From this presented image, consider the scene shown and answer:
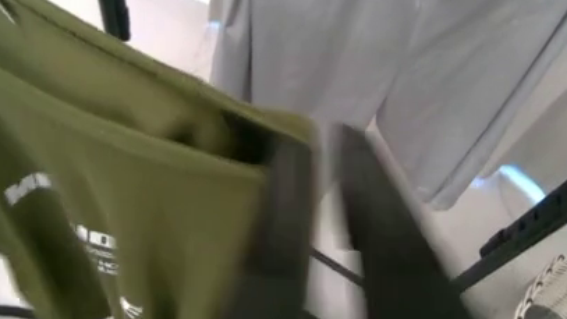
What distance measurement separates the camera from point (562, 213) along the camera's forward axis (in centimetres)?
53.5

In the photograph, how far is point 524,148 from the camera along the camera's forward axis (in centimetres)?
123.2

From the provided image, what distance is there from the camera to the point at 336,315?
1.020m

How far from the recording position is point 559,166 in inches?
48.14

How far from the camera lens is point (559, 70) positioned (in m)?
1.023

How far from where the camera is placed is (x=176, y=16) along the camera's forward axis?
153.3 cm

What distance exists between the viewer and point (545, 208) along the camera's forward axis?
0.554 metres

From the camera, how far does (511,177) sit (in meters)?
1.356

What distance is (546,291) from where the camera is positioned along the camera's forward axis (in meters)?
0.764
